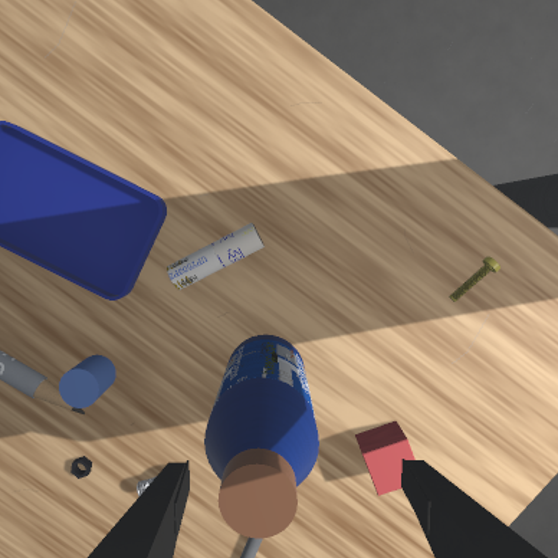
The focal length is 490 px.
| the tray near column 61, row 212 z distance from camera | 32.7 cm |
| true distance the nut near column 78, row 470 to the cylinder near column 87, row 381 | 8.7 cm |
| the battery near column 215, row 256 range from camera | 31.6 cm |
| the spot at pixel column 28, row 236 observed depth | 32.8 cm |
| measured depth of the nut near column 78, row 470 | 34.7 cm |
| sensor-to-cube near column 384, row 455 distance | 31.9 cm |
